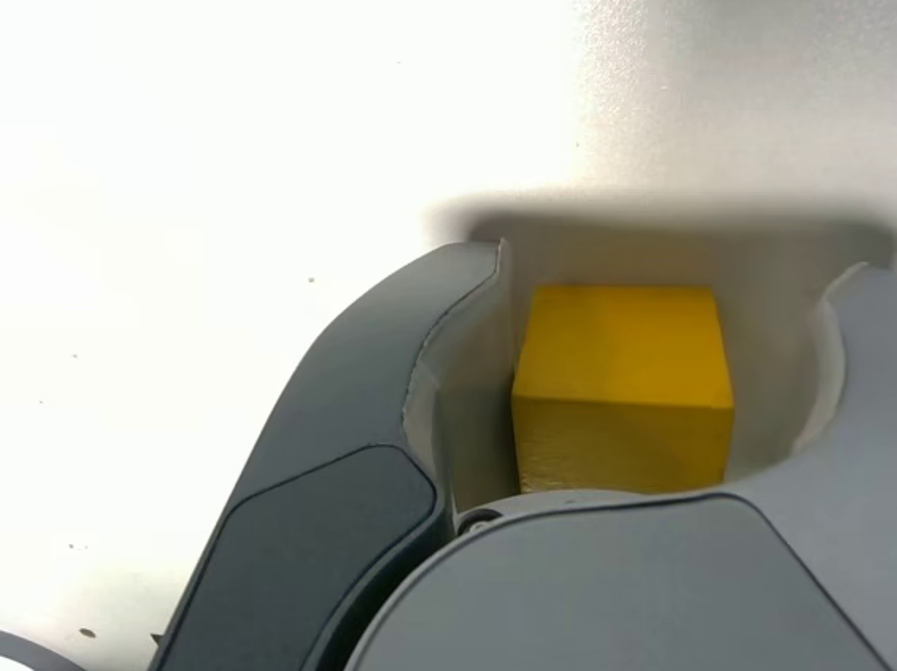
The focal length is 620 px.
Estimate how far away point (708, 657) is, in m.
0.048
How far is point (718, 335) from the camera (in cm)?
12.4
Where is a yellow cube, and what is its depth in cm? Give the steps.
Position in the image: (623, 381)
Endpoints: (513, 389), (732, 389)
Size in pixels = 732 - 513 = 219 px
Physical size: about 4.0 cm
Depth = focal length * physical size / size in pixels = 620 * 4.0 / 219 = 11.3 cm
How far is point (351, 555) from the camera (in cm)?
6.4
